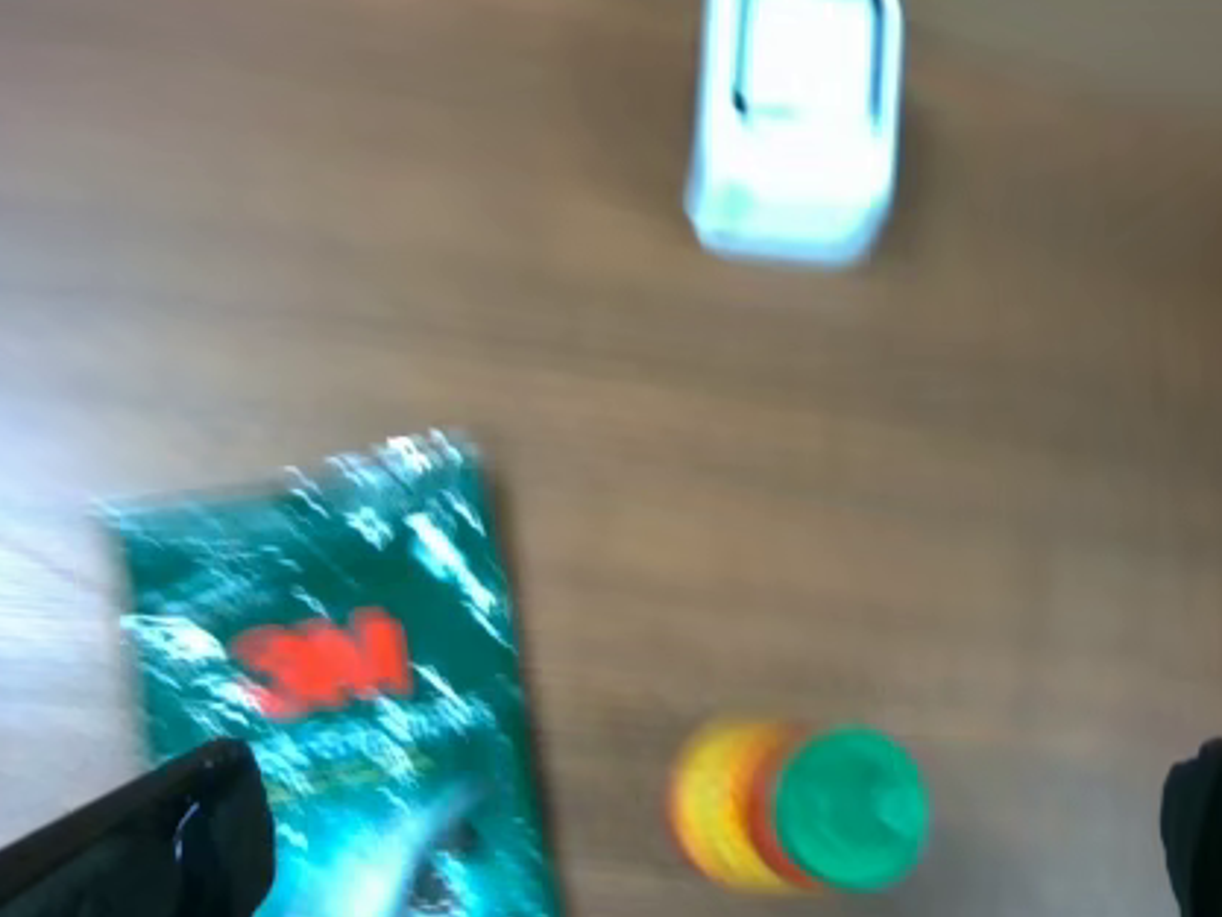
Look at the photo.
the round green lid how wide
Use inches. roughly 1.7 in
